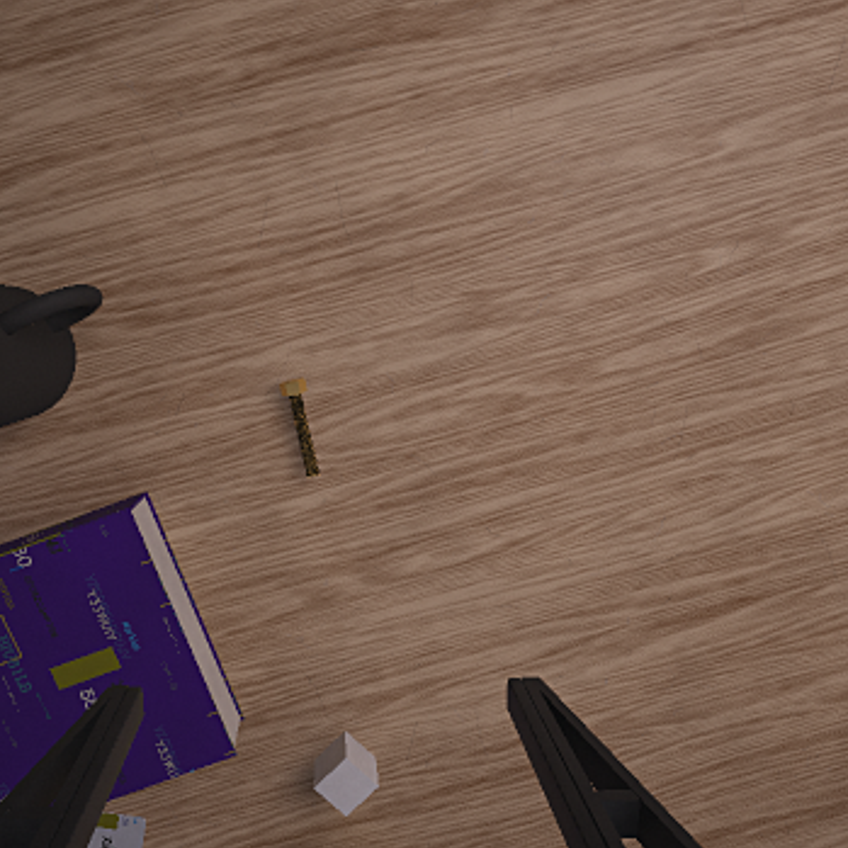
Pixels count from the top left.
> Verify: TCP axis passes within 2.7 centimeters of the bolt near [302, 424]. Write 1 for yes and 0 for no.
1
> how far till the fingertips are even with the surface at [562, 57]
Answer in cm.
The approach-axis offset between the TCP and the surface at [562, 57] is 28.8 centimeters.
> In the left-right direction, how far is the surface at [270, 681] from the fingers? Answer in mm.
In the left-right direction, the surface at [270, 681] is displaced from the claw by 35 millimeters left.
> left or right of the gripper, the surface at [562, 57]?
The side of the gripper that the surface at [562, 57] is on is the right.
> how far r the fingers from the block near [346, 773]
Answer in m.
Right now, the block near [346, 773] is 0.323 meters from the gripper tips.
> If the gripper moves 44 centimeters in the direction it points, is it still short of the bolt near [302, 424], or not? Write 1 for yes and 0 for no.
0
